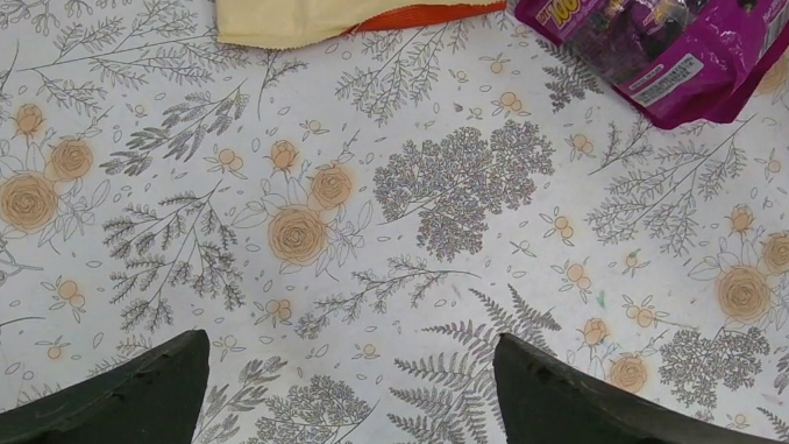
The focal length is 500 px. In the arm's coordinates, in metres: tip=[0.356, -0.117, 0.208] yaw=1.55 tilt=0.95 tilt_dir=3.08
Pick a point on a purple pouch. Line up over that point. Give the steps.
Purple pouch: pixel (674, 43)
Going straight down, the gripper lands at: (335, 329)
Error right in the picture ~ 0.203 m
Error up in the picture ~ 0.173 m
Picture right, in the arm's axes = (cos(yaw), sin(yaw)) = (cos(1.55), sin(1.55)) = (0.021, 1.000)
Picture up, in the arm's axes = (-sin(yaw), cos(yaw)) = (-1.000, 0.021)
Move = error right * picture right + error up * picture up = 0.203 * (0.021, 1.000) + 0.173 * (-1.000, 0.021) = (-0.169, 0.207) m
New position = tip + move = (0.356, -0.117) + (-0.169, 0.207) = (0.187, 0.090) m
Length of the move = sqrt((-0.169)**2 + 0.207**2) = 0.267 m
Lined up already (within 0.02 m)? 0.267 >= 0.02, so no
